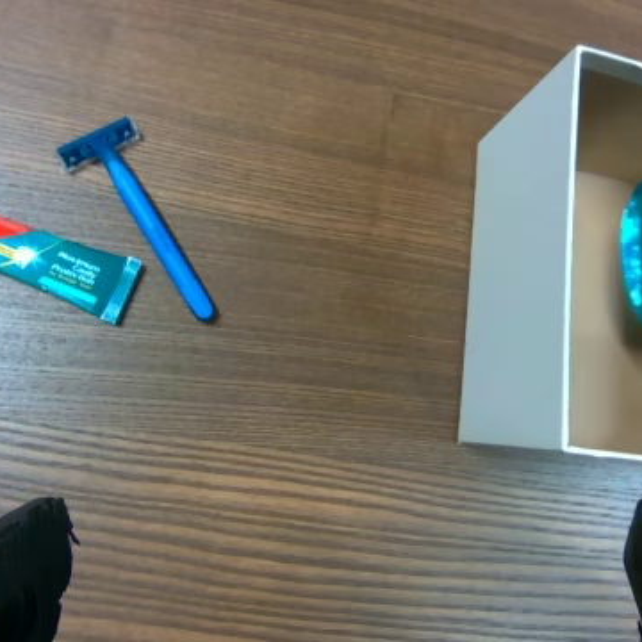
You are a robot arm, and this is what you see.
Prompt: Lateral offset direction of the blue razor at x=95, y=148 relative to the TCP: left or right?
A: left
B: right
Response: A

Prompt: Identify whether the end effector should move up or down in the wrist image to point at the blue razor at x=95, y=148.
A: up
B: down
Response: A

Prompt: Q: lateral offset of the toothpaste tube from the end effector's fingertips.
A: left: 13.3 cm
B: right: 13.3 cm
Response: A

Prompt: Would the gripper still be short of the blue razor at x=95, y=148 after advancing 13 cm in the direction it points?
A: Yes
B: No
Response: A

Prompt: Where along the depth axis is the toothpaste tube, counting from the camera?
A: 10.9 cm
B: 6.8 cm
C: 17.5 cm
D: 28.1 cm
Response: D

